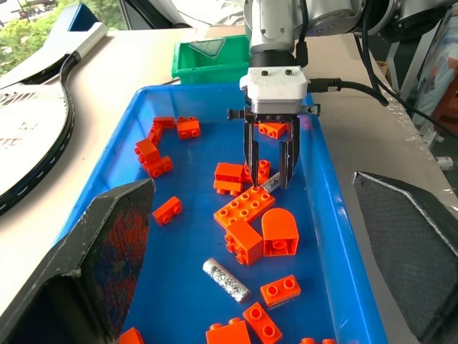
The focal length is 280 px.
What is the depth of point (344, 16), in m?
0.282
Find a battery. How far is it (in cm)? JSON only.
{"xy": [218, 274], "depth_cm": 23.8}
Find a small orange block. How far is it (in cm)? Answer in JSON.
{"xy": [256, 317], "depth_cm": 21.5}
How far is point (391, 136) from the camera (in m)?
0.370
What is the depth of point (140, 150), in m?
0.328
